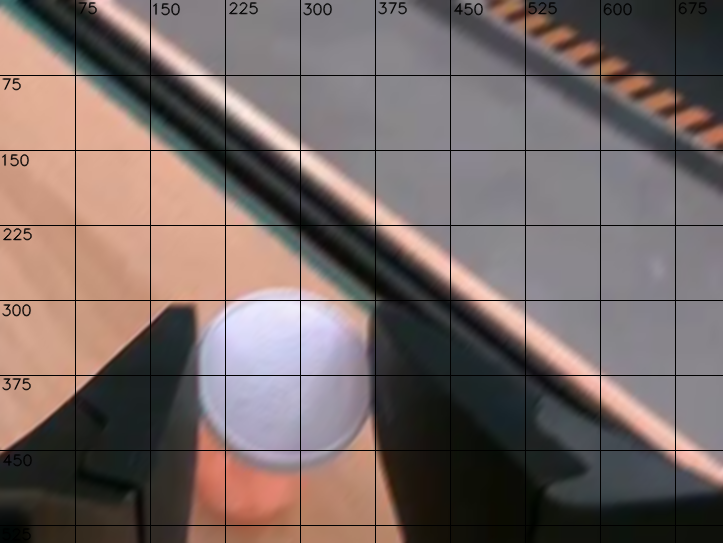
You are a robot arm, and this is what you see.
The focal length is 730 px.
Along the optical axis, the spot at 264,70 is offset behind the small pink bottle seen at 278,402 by 136.7 cm.
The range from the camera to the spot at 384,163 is 140.1 cm.
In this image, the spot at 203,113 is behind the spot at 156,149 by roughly 17.6 cm.
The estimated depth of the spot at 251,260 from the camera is 18.0 cm.
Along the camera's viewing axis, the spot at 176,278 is 17.4 cm out.
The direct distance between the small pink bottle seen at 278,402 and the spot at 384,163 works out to 132.2 cm.
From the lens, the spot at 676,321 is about 135.1 cm away.
